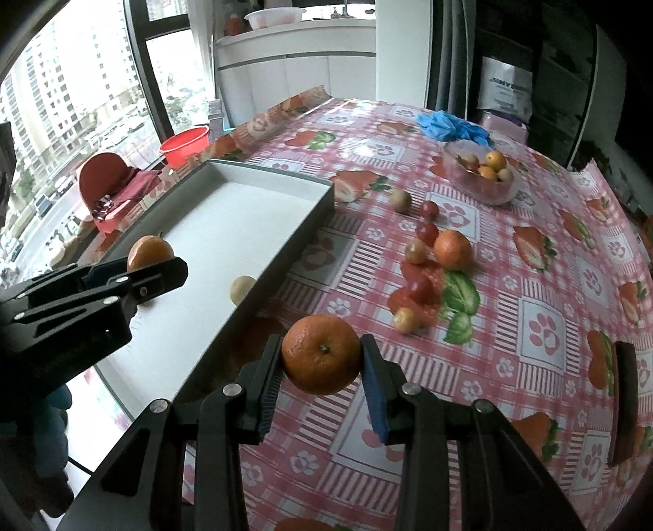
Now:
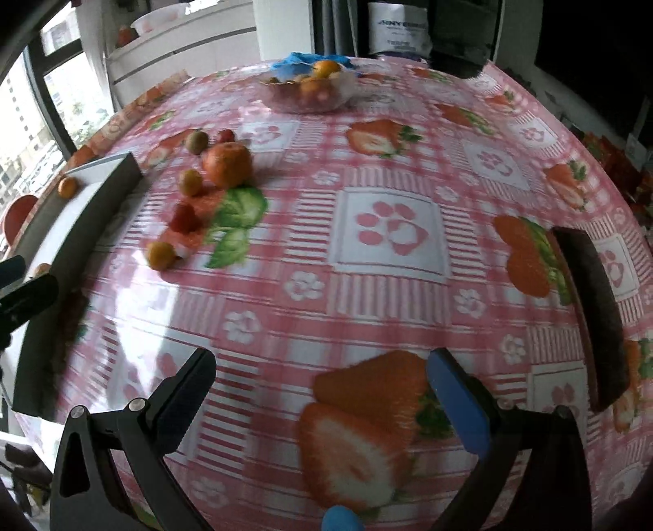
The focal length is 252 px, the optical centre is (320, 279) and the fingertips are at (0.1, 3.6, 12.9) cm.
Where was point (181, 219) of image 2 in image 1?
[423, 292]
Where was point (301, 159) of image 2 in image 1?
[491, 257]
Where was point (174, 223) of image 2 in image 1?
[416, 293]
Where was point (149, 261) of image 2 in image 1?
[401, 326]
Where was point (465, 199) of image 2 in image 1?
[576, 315]
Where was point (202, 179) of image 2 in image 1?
[427, 252]
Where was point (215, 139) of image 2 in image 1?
[419, 205]
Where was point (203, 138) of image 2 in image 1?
[408, 199]
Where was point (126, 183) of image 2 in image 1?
[321, 214]
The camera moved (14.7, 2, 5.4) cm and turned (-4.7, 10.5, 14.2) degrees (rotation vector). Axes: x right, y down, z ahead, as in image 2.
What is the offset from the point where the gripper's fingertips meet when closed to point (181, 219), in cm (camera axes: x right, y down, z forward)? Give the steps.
In image 1: (423, 292)
Lens distortion: too large to triangulate
Depth ≈ 15.5 cm
Right of the camera ≈ -9.8 cm
Down from the camera ≈ -4.2 cm
Offset = (right, down, depth) - fingertips = (-9.8, -4.2, 15.5) - (0.1, 3.6, 12.9) = (-9.9, -7.8, 2.6) cm
Between the fingers? no
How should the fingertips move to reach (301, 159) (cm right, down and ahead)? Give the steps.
In image 1: (491, 257)
Lens distortion: too large to triangulate
Depth ≈ 19.9 cm
Right of the camera ≈ -1.6 cm
Down from the camera ≈ -10.3 cm
Offset = (right, down, depth) - fingertips = (-1.6, -10.3, 19.9) - (0.1, 3.6, 12.9) = (-1.7, -13.9, 7.0) cm
Between the fingers? no
